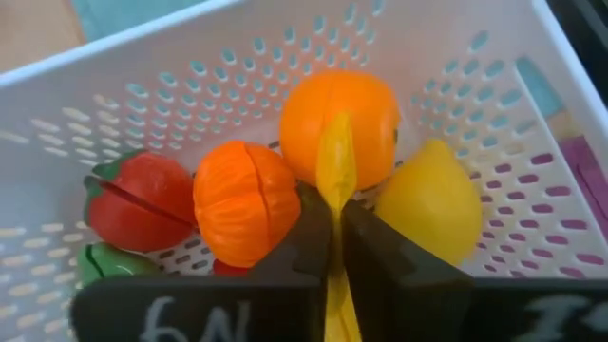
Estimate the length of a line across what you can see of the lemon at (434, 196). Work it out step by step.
True size ≈ 4.2 cm
Opposite edges: (397, 169), (481, 232)
Apparent size = √((481 - 397)² + (232 - 169)²) = 105 px
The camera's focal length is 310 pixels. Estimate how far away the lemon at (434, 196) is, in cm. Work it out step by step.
Depth = focal length · true size / apparent size = 310 · 4.2 / 105 = 12.4 cm
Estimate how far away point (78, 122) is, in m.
0.107
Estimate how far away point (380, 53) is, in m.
0.132
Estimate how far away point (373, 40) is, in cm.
12.4
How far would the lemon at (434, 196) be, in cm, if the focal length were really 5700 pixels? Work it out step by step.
Depth = focal length · true size / apparent size = 5700 · 4.2 / 105 = 228.0 cm
